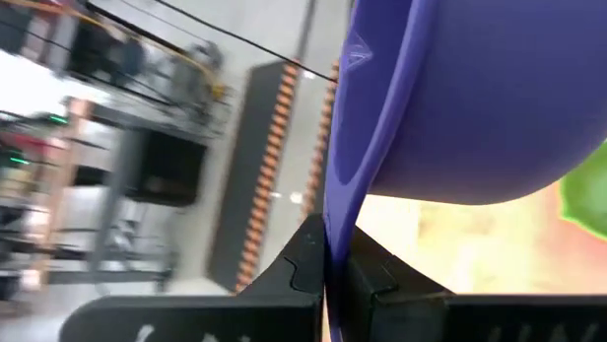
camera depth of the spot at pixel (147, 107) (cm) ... 229
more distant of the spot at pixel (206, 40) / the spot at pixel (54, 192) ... spot at pixel (206, 40)
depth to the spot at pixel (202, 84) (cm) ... 240
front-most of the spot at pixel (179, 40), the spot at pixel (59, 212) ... spot at pixel (59, 212)
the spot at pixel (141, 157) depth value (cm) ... 185
